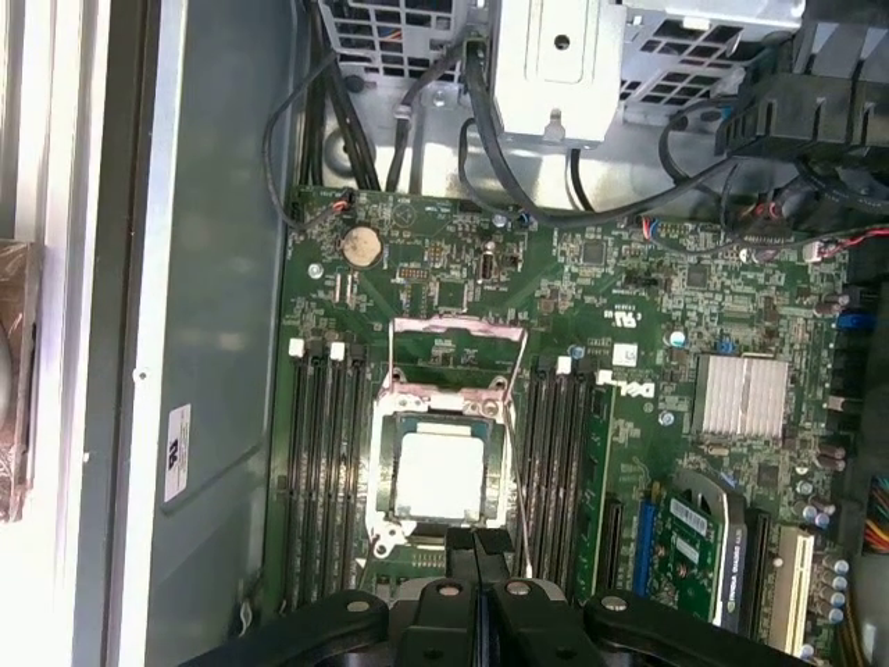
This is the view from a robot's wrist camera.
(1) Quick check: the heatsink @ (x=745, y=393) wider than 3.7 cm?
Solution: Yes.
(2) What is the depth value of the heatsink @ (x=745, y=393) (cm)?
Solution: Roughly 29.5 cm.
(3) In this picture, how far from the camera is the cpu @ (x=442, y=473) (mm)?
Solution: Roughly 292 mm.
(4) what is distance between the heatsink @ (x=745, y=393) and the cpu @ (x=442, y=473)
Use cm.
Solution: Roughly 16.9 cm.
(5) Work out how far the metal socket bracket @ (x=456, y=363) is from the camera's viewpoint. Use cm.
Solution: Roughly 29.9 cm.
